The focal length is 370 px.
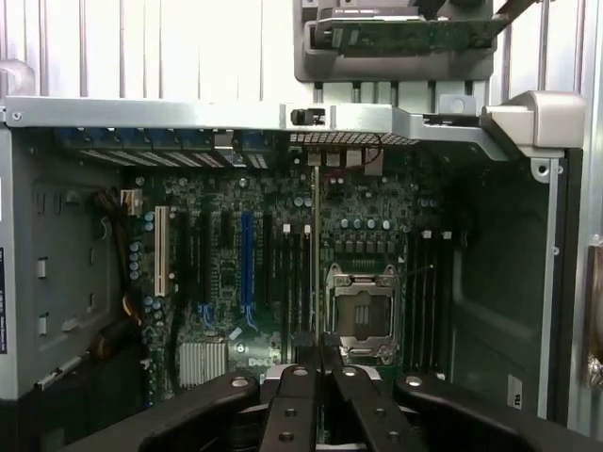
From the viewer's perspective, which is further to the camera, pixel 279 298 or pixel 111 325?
pixel 279 298

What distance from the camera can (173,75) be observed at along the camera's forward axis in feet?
1.228

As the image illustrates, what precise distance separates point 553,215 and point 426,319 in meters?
0.183

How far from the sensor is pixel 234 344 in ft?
1.226

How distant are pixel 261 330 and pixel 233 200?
0.438 ft

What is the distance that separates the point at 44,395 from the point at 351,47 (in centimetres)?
36.6

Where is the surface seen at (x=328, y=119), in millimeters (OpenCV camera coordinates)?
(16, -66, 218)

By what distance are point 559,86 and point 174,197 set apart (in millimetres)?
420

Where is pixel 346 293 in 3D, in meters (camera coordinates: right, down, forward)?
(0.045, 0.062, 0.369)

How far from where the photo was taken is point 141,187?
364 mm

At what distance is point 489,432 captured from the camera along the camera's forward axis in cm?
8.2

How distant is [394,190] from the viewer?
1.225ft

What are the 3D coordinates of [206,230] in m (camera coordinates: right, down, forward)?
(-0.093, 0.000, 0.368)

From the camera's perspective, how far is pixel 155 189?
0.365m

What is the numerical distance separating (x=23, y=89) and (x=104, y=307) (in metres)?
0.237

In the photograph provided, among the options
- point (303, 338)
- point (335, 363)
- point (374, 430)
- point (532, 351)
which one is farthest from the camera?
point (532, 351)

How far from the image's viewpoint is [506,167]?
28.1 centimetres

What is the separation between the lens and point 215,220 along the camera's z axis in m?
0.368

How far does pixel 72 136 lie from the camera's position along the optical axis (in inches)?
9.80

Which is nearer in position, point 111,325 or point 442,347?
point 111,325

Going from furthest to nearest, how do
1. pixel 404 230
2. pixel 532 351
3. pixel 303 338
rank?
pixel 404 230 → pixel 532 351 → pixel 303 338

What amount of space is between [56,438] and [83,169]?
0.631 ft
